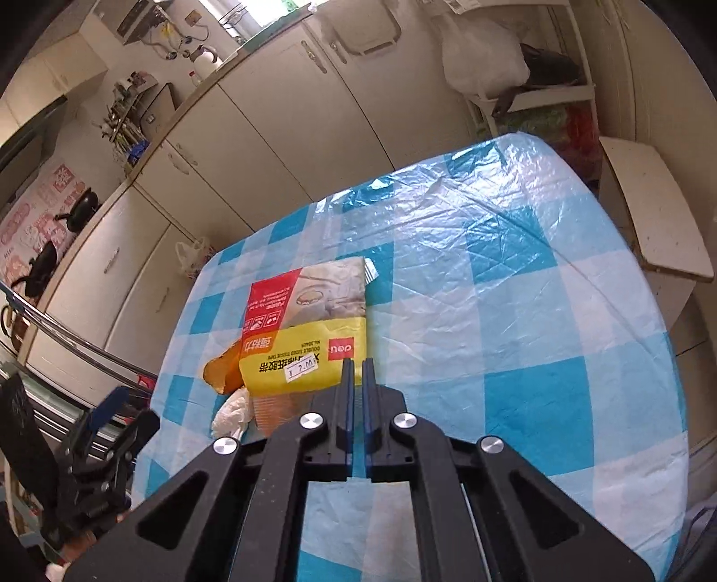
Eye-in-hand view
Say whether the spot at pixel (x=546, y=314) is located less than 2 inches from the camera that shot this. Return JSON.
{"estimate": false}
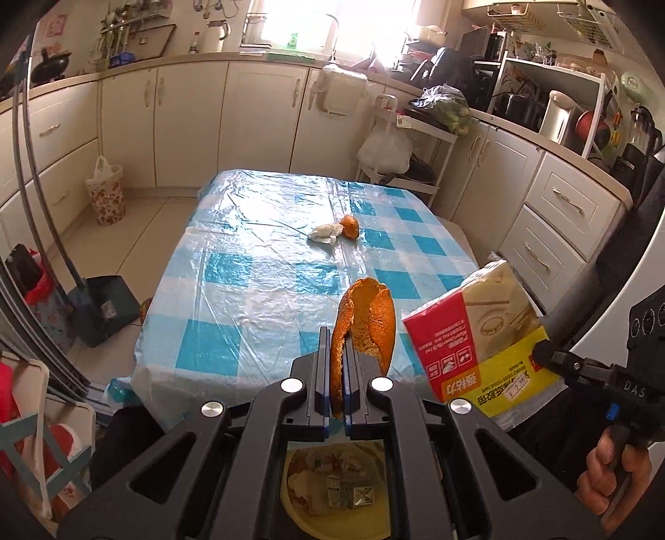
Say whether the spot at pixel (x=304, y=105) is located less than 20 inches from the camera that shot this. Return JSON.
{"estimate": false}
